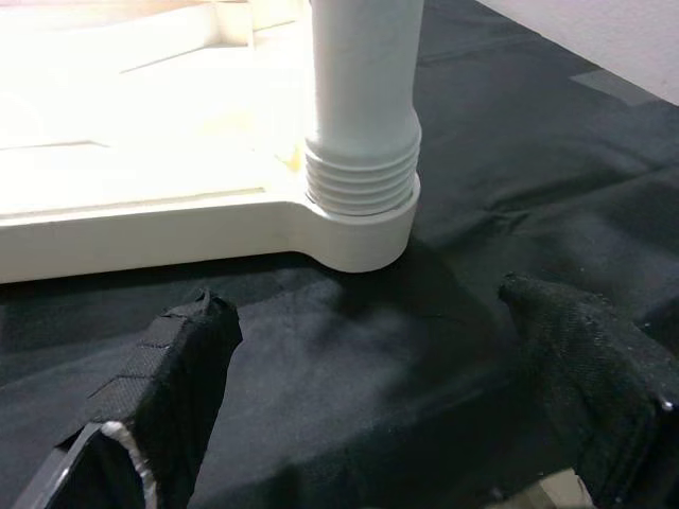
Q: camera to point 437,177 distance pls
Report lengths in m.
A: I'd say 0.289m.
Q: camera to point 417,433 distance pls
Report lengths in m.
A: I'd say 0.178m.
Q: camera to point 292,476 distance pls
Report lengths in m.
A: I'd say 0.166m.
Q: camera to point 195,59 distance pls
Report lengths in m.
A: I'd say 0.348m.
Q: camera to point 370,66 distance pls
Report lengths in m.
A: I'd say 0.159m.
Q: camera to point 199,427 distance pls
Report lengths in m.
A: I'd say 0.082m.
